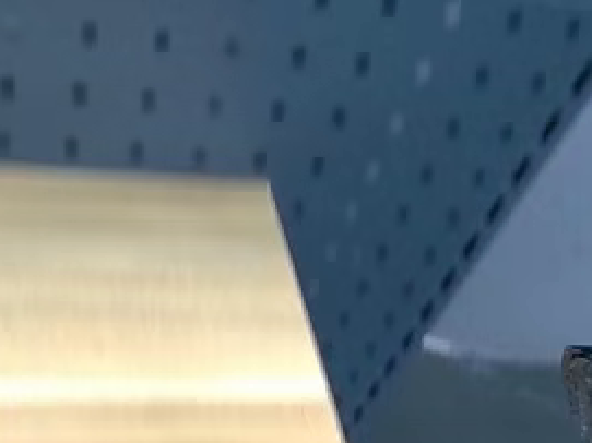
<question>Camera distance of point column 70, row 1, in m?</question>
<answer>0.331</answer>
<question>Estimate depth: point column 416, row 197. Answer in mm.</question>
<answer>485</answer>
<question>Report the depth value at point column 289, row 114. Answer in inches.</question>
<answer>16.1</answer>
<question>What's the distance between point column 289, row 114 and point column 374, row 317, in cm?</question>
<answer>20.3</answer>
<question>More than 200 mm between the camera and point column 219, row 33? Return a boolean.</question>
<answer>true</answer>
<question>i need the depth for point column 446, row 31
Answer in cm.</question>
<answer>39.6</answer>
